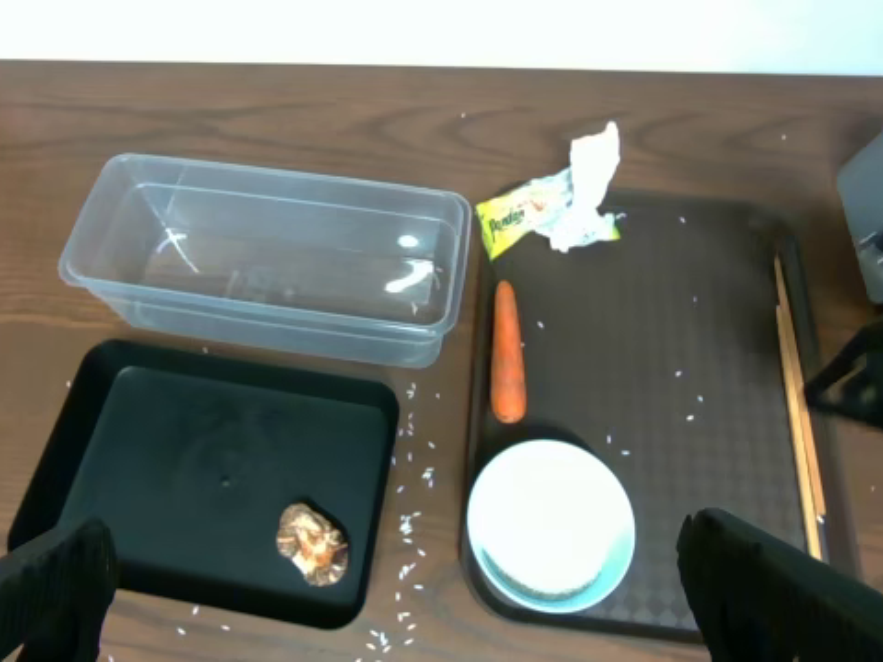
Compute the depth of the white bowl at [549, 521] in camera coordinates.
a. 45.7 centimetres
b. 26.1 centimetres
a
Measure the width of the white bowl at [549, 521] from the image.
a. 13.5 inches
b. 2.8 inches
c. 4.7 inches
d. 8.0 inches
c
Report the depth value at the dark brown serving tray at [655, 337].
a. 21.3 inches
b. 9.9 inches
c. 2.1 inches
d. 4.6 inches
a
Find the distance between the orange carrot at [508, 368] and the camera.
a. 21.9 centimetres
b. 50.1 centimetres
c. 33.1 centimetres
b
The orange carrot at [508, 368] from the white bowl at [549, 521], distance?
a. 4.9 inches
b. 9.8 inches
a
